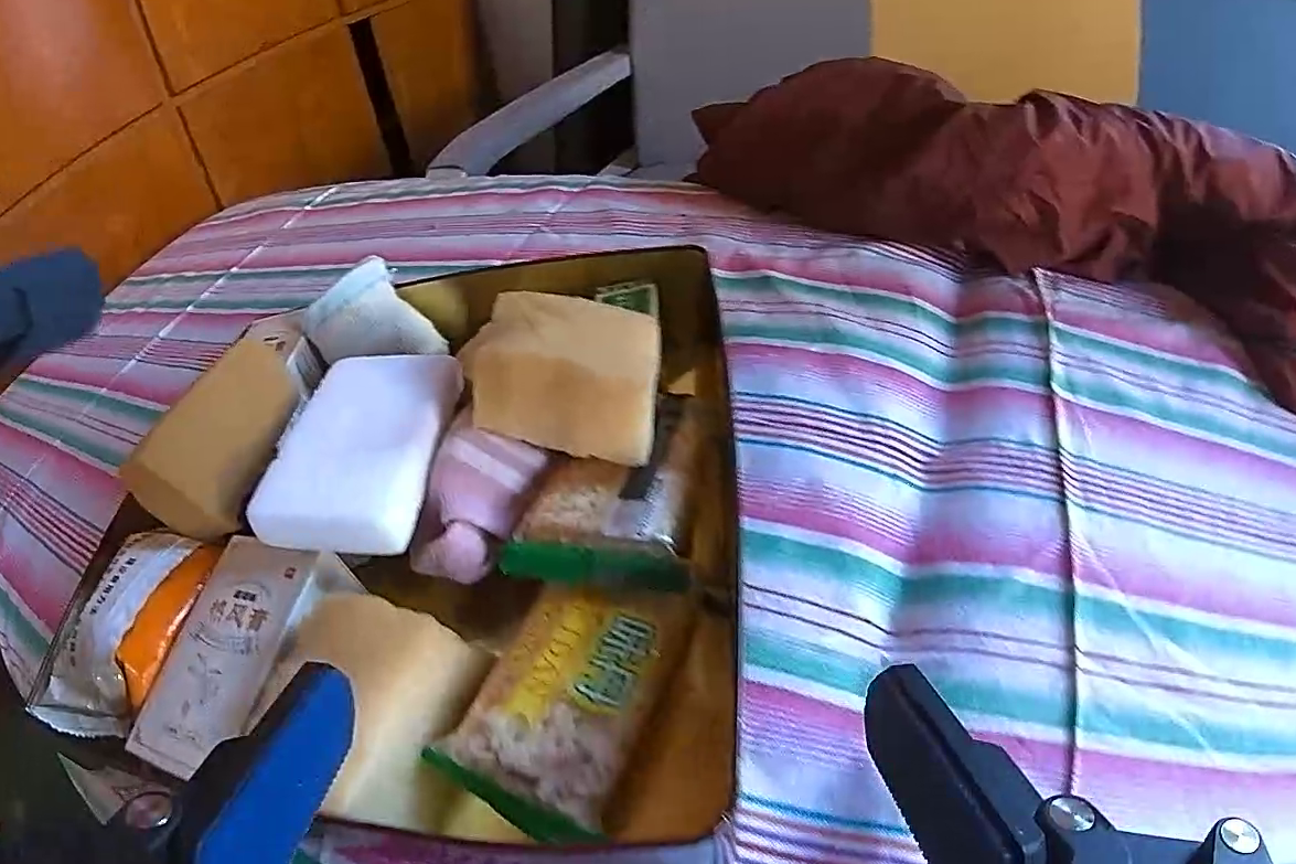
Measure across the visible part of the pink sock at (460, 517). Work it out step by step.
Actual size: about 5.6 cm
Edges: (429, 575), (504, 437)
Size in the image = sqrt((504 - 429)^2 + (575 - 437)^2) = 157 px
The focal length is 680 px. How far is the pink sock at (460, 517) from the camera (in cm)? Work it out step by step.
Depth = focal length * actual size / size in the image = 680 * 5.6 / 157 = 24.3 cm
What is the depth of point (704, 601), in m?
0.21
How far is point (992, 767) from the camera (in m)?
0.08
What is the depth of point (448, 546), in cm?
23.3
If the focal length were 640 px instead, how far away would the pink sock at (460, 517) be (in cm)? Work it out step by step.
Depth = focal length * actual size / size in the image = 640 * 5.6 / 157 = 22.8 cm
